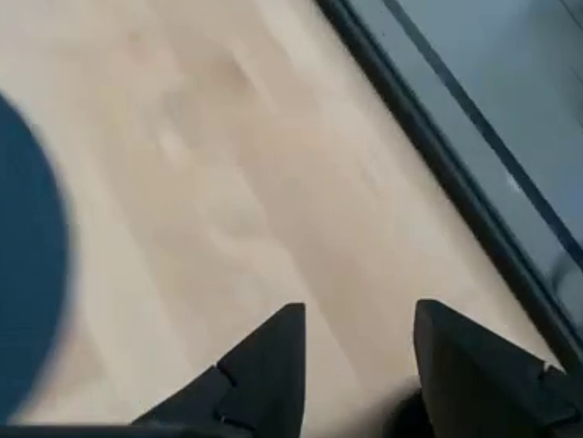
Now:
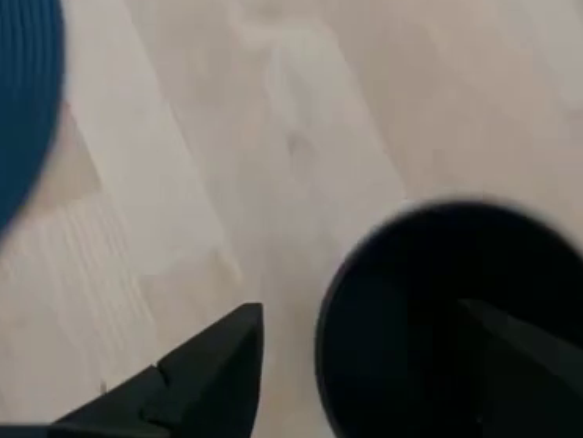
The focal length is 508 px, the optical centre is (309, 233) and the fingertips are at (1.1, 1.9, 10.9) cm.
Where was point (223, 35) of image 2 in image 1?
[204, 246]
